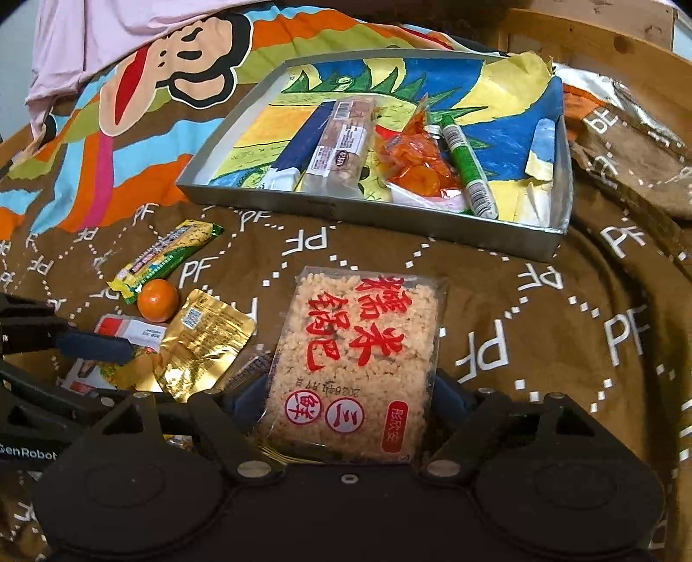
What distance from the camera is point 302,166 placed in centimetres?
27.6

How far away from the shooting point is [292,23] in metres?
0.37

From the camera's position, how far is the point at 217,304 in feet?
0.68

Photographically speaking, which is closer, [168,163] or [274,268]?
[274,268]

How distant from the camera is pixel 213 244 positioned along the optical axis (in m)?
0.26

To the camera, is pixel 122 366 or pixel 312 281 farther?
pixel 122 366

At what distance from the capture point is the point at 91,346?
14.8 cm

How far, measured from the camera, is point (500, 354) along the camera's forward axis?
0.14m

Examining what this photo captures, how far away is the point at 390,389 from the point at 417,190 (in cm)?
14.9

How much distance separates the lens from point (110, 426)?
6.1 cm

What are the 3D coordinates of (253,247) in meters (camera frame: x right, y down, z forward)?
(-0.073, -0.039, 0.236)

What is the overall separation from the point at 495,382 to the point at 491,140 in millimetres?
221

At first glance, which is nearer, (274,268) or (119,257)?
(274,268)

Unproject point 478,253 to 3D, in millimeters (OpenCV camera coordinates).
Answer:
(81, -28, 192)

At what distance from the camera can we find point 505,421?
73 mm

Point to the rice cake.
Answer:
(354,368)

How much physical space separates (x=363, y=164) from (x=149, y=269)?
0.20 metres

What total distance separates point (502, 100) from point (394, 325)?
0.959 ft
